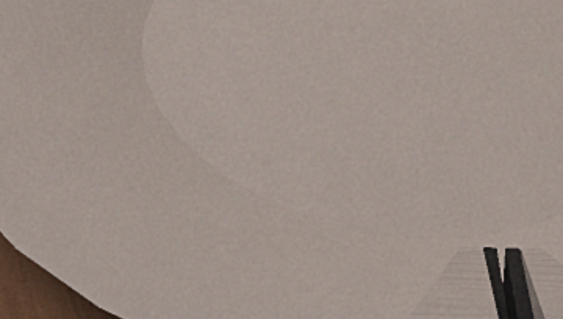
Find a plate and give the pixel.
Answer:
(369, 85)

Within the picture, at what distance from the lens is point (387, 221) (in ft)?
0.650

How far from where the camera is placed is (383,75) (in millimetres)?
231

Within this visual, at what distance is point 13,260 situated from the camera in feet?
0.625

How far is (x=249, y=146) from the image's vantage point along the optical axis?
0.692 ft

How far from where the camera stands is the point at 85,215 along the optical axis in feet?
0.592

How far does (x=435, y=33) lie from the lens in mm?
245
